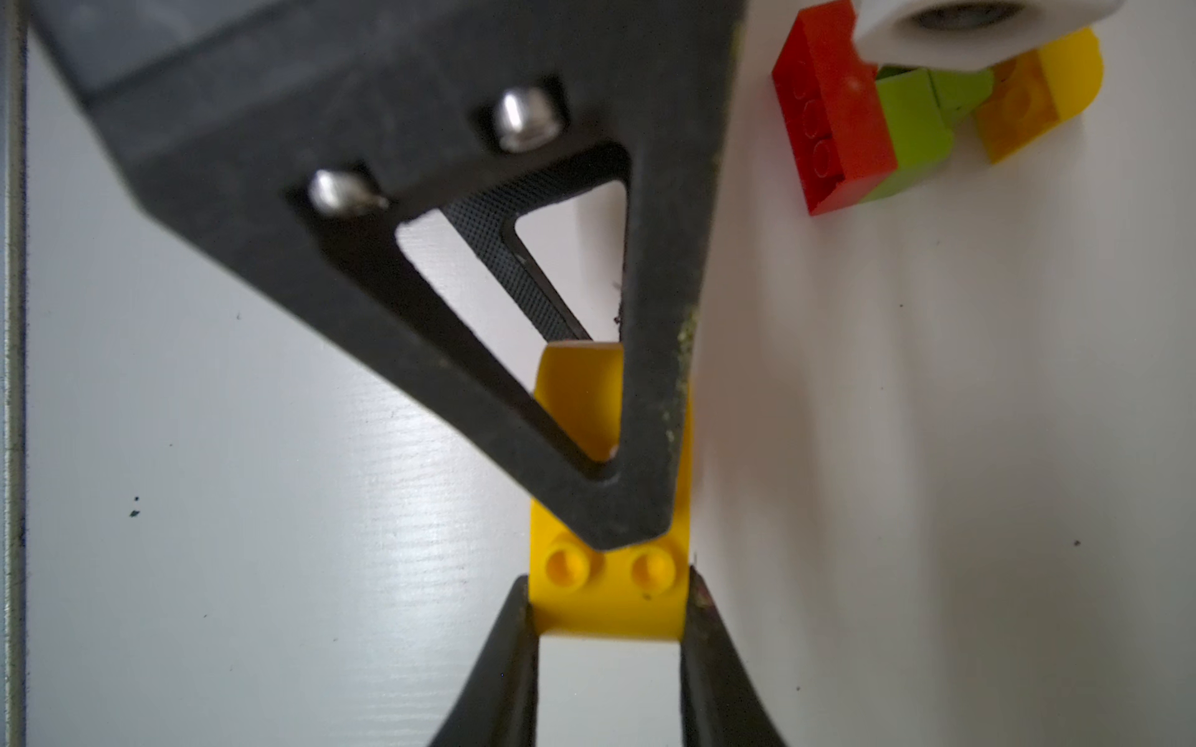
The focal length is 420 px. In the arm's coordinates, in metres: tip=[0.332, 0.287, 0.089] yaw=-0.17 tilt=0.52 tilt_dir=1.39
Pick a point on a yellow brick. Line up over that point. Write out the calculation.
Yellow brick: pixel (608, 608)
Spot straight below the gripper: (604, 607)
Gap right in the image ≈ 0.001 m
Gap up in the image ≈ 0.006 m
Image right, in the arm's axes = (cos(yaw), sin(yaw)) = (cos(-0.17), sin(-0.17)) = (0.986, -0.169)
Image up, in the arm's axes = (-sin(yaw), cos(yaw)) = (0.169, 0.986)
Move = gap right × image right + gap up × image up = 0.001 × (0.986, -0.169) + 0.006 × (0.169, 0.986) = (0.002, 0.006) m
Target = tip + move = (0.332, 0.287) + (0.002, 0.006) = (0.334, 0.293) m
Length of the move = √(0.002² + 0.006²) = 0.006 m
Lined up before the move (within 0.02 m)? 0.006 < 0.02, so yes
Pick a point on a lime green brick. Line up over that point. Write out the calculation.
Lime green brick: pixel (915, 129)
Spot straight below the gripper: (604, 607)
Gap right in the image ≈ 0.115 m
Gap up in the image ≈ 0.136 m
Image right, in the arm's axes = (cos(yaw), sin(yaw)) = (cos(-0.17), sin(-0.17)) = (0.986, -0.169)
Image up, in the arm's axes = (-sin(yaw), cos(yaw)) = (0.169, 0.986)
Move = gap right × image right + gap up × image up = 0.115 × (0.986, -0.169) + 0.136 × (0.169, 0.986) = (0.136, 0.115) m
Target = tip + move = (0.332, 0.287) + (0.136, 0.115) = (0.468, 0.402) m
Length of the move = √(0.136² + 0.115²) = 0.178 m
Lined up before the move (within 0.02 m)? 0.178 ≥ 0.02, so no
